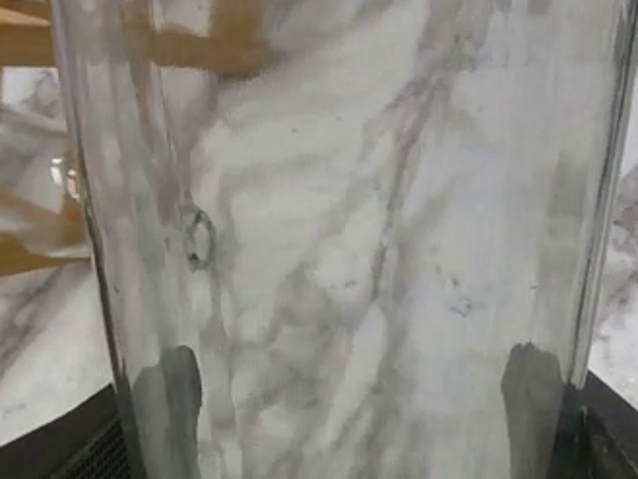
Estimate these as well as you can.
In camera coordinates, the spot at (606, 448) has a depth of 3.6 inches.
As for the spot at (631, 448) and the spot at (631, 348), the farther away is the spot at (631, 348).
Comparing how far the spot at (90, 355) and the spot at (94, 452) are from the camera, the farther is the spot at (90, 355).
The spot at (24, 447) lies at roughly 4.0 inches from the camera.
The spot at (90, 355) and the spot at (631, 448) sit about 15.1 inches from each other.
